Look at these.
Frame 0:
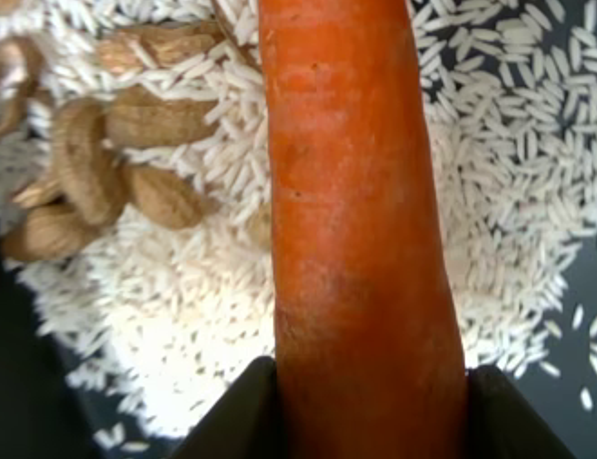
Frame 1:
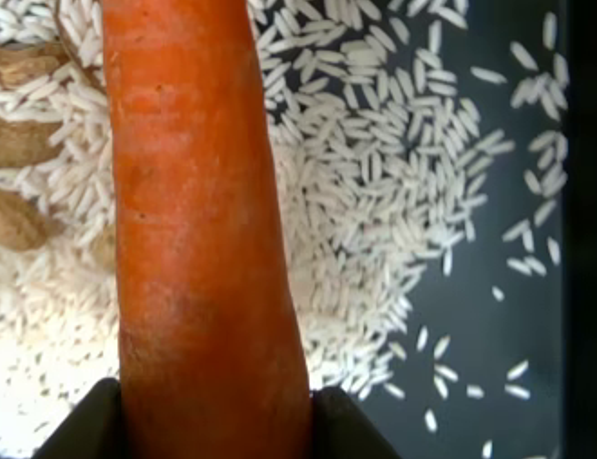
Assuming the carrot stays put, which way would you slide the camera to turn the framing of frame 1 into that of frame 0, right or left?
left
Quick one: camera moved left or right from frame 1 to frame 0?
left
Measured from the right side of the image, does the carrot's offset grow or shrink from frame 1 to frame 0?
shrink
